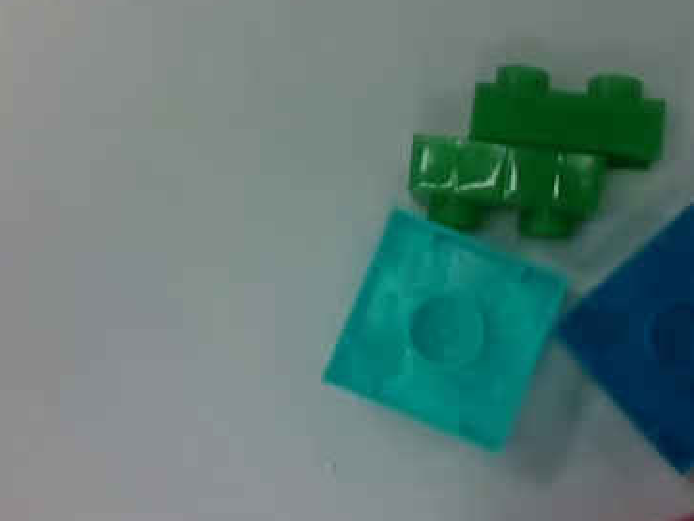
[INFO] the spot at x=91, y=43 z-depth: 21cm
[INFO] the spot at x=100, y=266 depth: 21cm
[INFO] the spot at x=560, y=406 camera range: 20cm
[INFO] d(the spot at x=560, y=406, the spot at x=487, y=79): 6cm
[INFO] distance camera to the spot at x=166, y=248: 21cm
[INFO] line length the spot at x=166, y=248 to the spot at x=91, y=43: 4cm
